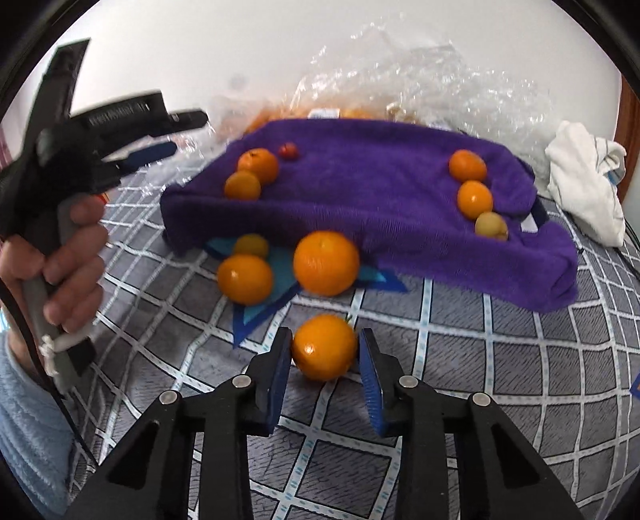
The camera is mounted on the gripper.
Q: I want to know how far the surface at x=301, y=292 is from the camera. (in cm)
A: 15.7
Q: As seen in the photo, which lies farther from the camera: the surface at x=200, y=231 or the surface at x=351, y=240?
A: surface at x=200, y=231
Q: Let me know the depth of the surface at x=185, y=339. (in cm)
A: 13.7
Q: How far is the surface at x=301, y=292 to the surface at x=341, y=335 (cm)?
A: 5.6
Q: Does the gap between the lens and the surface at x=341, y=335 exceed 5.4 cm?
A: yep
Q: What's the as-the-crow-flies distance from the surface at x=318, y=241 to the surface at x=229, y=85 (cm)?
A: 51.3
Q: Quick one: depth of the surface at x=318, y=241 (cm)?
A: 14.4
